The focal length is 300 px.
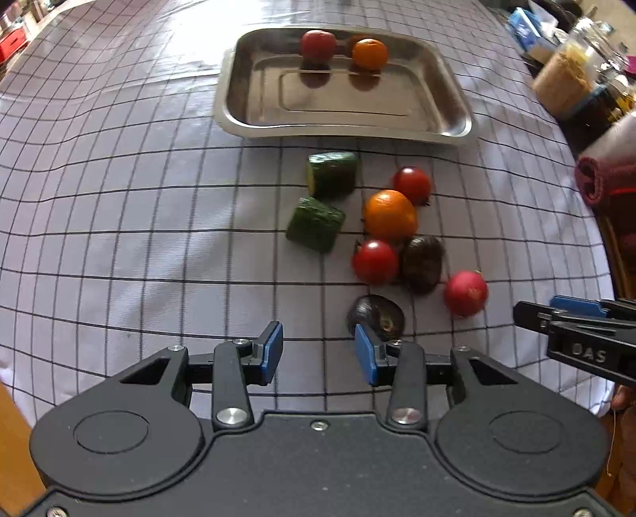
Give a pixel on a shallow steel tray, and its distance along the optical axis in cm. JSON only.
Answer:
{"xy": [254, 99], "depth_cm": 26.5}

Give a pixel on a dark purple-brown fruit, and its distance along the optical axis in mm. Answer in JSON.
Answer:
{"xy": [422, 262], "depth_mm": 208}

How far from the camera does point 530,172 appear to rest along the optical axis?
0.944 feet

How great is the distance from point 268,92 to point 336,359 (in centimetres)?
26.4

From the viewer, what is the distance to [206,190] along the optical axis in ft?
0.77

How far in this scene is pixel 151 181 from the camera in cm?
23.1

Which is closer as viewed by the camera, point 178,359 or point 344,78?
point 178,359

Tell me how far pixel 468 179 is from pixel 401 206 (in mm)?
115

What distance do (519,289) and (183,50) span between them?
486mm

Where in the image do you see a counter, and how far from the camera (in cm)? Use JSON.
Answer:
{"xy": [119, 199], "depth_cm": 22.3}

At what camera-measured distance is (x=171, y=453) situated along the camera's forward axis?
44 mm

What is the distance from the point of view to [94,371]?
0.18 meters

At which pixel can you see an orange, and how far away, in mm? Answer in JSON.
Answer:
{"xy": [389, 214], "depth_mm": 209}

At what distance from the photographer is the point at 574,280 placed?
10.03 inches

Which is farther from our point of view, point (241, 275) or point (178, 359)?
point (241, 275)

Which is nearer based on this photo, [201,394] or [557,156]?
[201,394]

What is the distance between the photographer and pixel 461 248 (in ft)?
0.80

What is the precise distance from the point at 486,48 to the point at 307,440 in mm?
601

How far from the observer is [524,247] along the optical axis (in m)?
0.26

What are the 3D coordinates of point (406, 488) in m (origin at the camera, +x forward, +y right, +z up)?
(0.040, 0.015, -0.040)

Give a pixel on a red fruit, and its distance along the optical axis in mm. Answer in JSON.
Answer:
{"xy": [317, 44], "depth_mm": 263}

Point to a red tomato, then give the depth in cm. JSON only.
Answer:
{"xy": [412, 185], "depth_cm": 22.4}

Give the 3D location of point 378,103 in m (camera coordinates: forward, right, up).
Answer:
(0.283, 0.060, 0.168)
